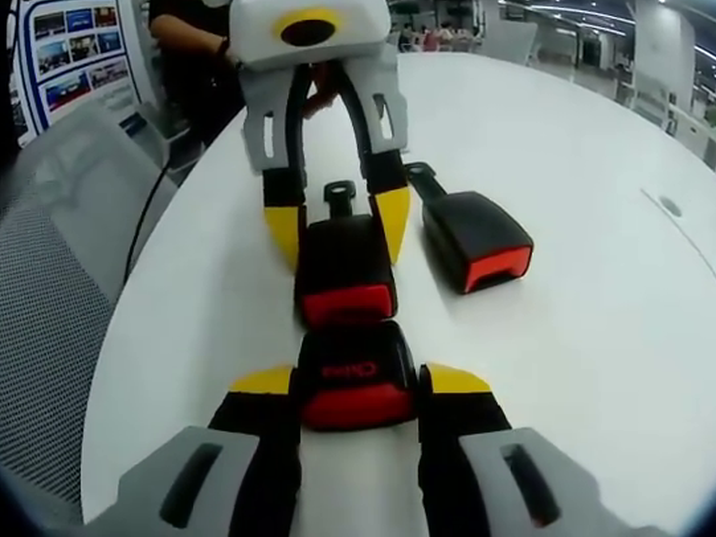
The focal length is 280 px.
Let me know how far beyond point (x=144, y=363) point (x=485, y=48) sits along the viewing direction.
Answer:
937 millimeters.
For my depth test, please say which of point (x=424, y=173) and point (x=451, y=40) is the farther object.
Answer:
Point (x=451, y=40).
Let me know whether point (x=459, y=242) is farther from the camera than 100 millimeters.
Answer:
Yes.
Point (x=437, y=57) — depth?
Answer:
1009 millimeters.
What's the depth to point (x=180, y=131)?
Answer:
1414 millimeters.
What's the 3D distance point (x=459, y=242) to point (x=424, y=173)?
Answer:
119 millimeters.
